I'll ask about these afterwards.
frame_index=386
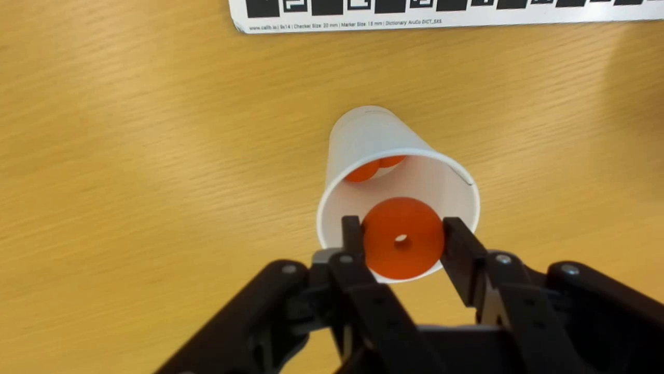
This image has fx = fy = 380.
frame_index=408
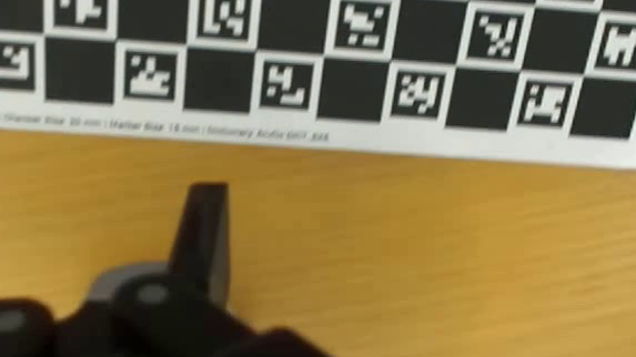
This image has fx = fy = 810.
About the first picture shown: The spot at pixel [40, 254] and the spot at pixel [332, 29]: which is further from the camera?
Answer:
spot at pixel [40, 254]
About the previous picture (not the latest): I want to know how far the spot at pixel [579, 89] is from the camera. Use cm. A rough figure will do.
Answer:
29
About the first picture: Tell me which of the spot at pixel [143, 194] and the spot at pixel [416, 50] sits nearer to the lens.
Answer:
spot at pixel [416, 50]
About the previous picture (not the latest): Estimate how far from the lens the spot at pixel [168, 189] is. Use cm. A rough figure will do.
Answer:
31
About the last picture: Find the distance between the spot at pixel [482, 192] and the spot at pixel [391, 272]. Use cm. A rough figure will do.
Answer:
4
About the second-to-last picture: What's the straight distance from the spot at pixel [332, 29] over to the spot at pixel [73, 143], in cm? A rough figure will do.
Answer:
21
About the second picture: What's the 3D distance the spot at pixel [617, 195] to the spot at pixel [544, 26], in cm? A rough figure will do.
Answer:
7
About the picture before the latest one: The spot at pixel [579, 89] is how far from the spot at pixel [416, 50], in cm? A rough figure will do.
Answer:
13
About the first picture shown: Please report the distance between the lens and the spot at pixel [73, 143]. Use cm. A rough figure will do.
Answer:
28
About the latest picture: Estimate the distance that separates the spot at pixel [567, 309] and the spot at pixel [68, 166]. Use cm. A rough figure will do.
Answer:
18
